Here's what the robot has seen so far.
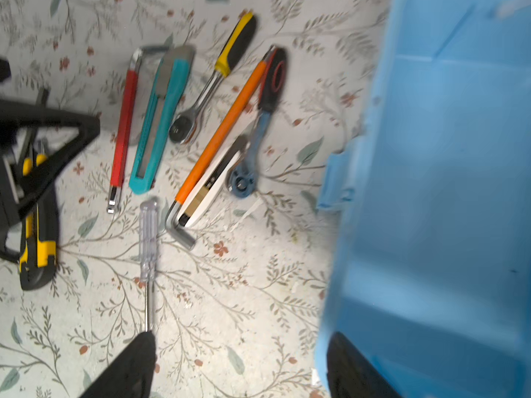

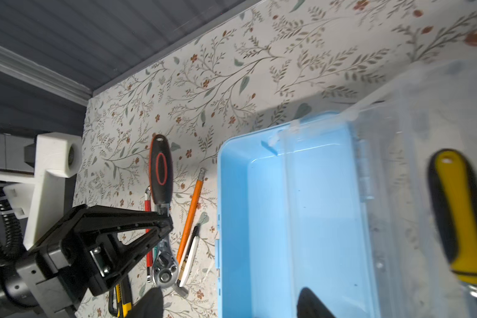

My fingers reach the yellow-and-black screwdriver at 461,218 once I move 12.2 cm to the right, 2.3 cm up and 2.6 cm forward.
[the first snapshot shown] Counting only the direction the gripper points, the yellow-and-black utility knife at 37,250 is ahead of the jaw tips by 15.7 cm.
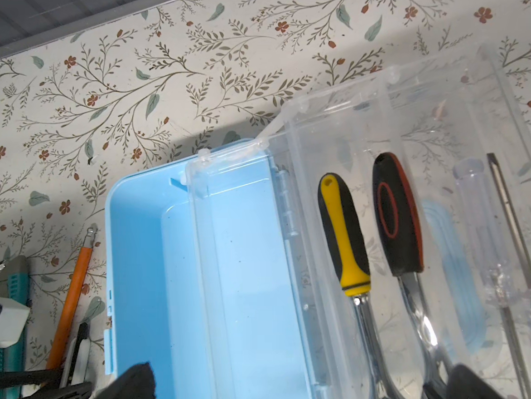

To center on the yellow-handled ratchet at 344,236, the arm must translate right.
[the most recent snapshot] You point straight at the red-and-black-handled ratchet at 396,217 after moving 5.4 cm to the right and 1.0 cm up.
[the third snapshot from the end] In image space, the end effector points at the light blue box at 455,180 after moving up.
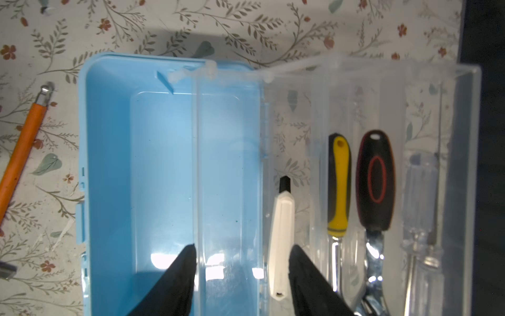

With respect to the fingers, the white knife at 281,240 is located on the right.
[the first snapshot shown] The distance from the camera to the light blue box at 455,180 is 20.7 cm.
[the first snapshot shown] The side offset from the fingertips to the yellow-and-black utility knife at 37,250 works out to 21.5 cm to the left.
